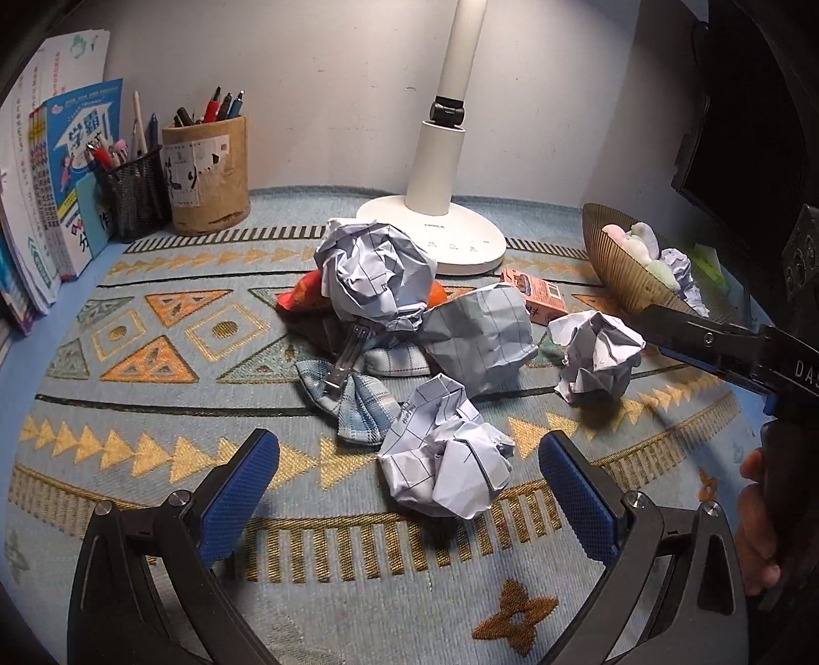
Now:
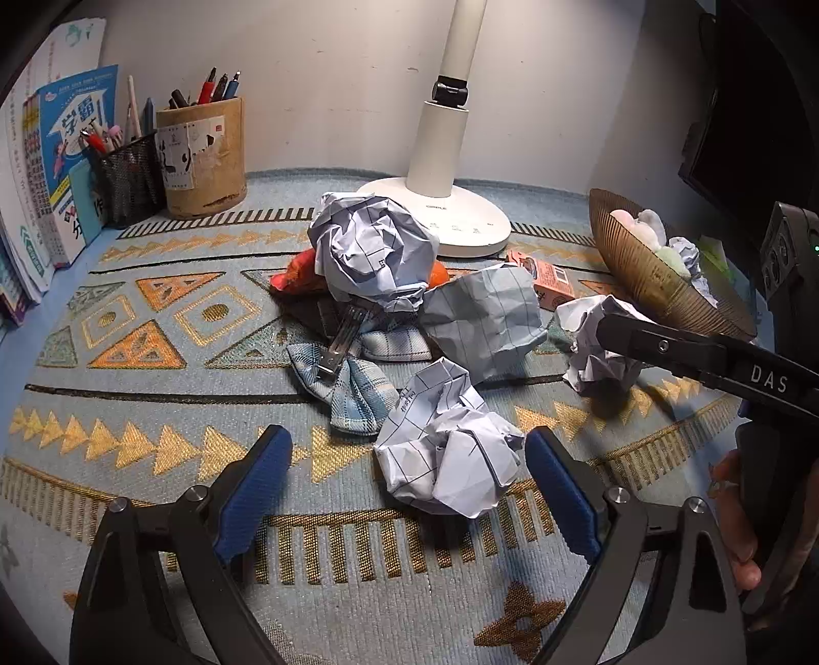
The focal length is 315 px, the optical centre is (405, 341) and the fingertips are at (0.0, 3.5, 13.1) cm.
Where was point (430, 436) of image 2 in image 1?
[429, 446]
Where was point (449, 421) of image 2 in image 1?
[447, 431]
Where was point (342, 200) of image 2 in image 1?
[346, 226]
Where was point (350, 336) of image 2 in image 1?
[355, 354]
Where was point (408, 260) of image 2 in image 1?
[408, 282]
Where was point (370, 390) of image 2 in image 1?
[374, 403]
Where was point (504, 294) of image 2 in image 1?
[497, 313]
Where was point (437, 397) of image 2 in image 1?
[435, 409]
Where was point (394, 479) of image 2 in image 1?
[396, 484]
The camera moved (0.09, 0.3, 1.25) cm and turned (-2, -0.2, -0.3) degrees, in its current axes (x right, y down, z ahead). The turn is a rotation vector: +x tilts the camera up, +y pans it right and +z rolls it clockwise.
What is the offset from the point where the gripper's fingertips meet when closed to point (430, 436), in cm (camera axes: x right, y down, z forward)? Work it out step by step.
Match in image 1: (429, 446)
Lens distortion: small
With the camera's turn undone = (429, 446) rotated by (2, 0.2, 0.3) degrees = (429, 434)
Shift in y = 434 - 436 = -2 px, too small to triangulate
Depth ≈ 11.3 cm
Right of the camera = (x - centre x) · depth / focal length = (430 - 405) · 11.3 / 315 = 0.9 cm
Down from the camera = (y - centre y) · depth / focal length = (436 - 341) · 11.3 / 315 = 3.4 cm
From the fingertips = (right, down, depth) - fingertips = (0.9, 3.4, 11.3) - (0.0, 3.5, 13.1) = (0.9, -0.1, -1.8) cm
Is that point where the fingertips would close? yes
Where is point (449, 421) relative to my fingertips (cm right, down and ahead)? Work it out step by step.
Match in image 1: (447, 431)
Lens distortion: small
With the camera's turn undone = (447, 431) rotated by (2, 0.2, 0.3) degrees = (447, 419)
Shift in x = 447 - 449 = -2 px, too small to triangulate
Depth ≈ 11.1 cm
Right of the camera = (x - centre x) · depth / focal length = (449 - 405) · 11.1 / 315 = 1.6 cm
Down from the camera = (y - centre y) · depth / focal length = (421 - 341) · 11.1 / 315 = 2.8 cm
From the fingertips = (right, down, depth) - fingertips = (1.6, 2.8, 11.1) - (0.0, 3.5, 13.1) = (1.6, -0.7, -2.0) cm
Is that point where the fingertips would close? maybe
